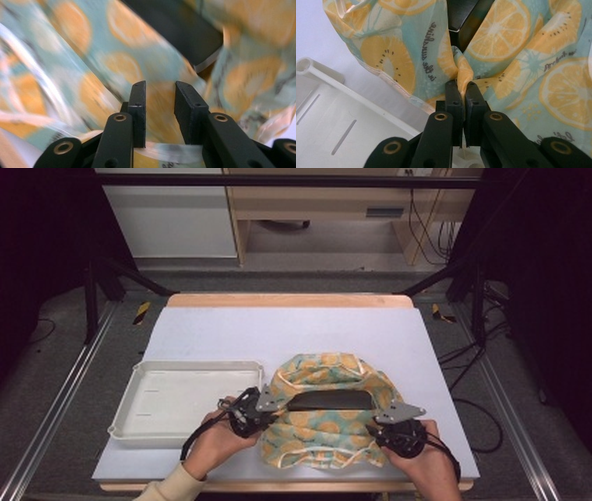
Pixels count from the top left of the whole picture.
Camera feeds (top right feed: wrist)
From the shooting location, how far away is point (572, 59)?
11.8 cm

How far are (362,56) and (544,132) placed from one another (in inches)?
5.02

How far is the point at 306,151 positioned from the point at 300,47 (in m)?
0.127

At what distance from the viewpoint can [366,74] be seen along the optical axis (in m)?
0.161

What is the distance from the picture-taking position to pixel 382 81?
0.156 meters

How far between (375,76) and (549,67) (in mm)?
159

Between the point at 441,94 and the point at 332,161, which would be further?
the point at 332,161

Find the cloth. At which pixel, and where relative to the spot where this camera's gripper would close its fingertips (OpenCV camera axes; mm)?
(463, 70), offset (3, -16, -18)

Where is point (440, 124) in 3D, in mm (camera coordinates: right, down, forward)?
(-1, 17, 65)

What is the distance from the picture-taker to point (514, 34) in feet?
0.374

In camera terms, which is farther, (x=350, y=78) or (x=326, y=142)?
(x=350, y=78)

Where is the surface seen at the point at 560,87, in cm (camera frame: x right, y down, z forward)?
(8.4, 0.2, 10.8)

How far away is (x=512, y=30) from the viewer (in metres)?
0.114

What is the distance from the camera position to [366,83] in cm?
15.8

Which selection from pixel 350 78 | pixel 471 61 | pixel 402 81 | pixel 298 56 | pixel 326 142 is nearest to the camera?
pixel 402 81

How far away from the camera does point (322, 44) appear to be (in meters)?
0.184

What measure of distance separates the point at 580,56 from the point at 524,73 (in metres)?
0.051

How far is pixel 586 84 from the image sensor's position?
10.8cm
